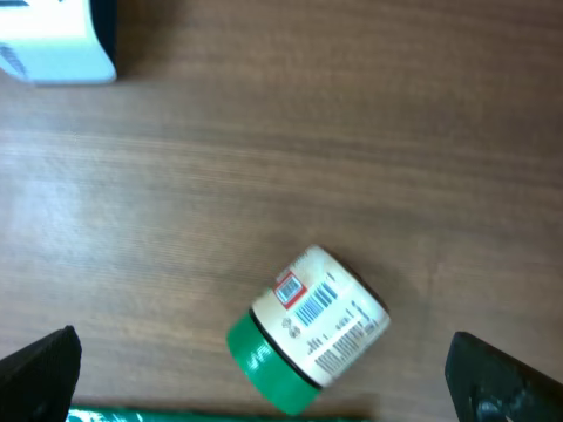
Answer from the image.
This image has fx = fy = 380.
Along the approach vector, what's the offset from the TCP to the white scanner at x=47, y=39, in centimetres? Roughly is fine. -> 20 centimetres
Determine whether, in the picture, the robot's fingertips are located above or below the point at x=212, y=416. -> above
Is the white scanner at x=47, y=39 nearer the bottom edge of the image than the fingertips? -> no
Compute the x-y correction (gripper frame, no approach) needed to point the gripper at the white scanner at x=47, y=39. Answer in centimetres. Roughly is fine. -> left by 15 centimetres, up by 7 centimetres
